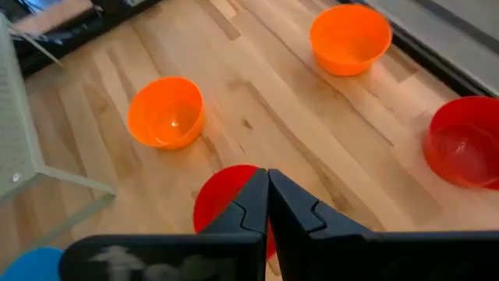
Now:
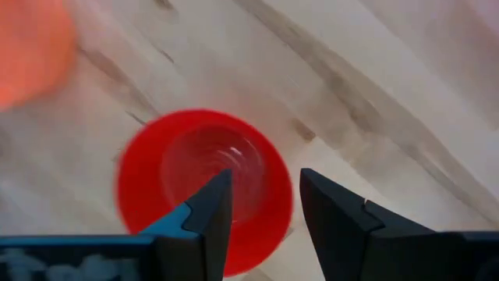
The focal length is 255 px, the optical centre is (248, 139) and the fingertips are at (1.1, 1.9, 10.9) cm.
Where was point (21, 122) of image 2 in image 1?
[154, 163]
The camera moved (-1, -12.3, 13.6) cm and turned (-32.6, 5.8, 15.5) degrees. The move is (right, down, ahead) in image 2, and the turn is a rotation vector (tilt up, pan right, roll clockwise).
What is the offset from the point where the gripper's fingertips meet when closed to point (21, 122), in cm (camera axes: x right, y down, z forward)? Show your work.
Match in image 1: (154, 163)
Lens distortion: small
Corrected for the turn = (154, 163) rotated by (32.6, -5.8, -15.5) degrees = (103, 41)
Disparity in x = 103 - 21 = 82 px
Pixels from centre = 103 - 248 = -145 px
Depth = (focal length * move right - pixels from centre * move ahead) / disparity = (255 * (-1) - (-145) * 13.6) / 82 = (-255 - (-1972)) / 82 = 1717 / 82 = 20.9 cm
Right of the camera ~ -18.9 cm
Down from the camera ~ -1.4 cm
From the fingertips = (right, down, depth) - fingertips = (-18.9, -1.4, 20.9) - (1.1, 1.9, 10.9) = (-20.0, -3.3, 10.0) cm
Between the fingers? no
